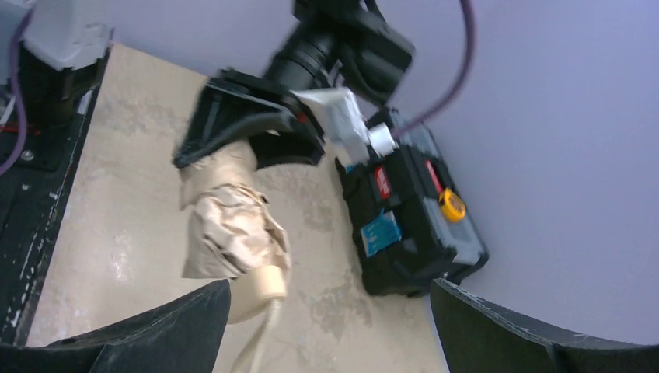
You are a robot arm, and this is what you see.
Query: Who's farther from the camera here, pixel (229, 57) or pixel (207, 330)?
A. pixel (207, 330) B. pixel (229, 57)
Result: B
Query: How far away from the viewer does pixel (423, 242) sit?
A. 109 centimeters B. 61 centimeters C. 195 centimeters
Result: B
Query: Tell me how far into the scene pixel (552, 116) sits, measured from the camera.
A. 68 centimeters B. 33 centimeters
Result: A
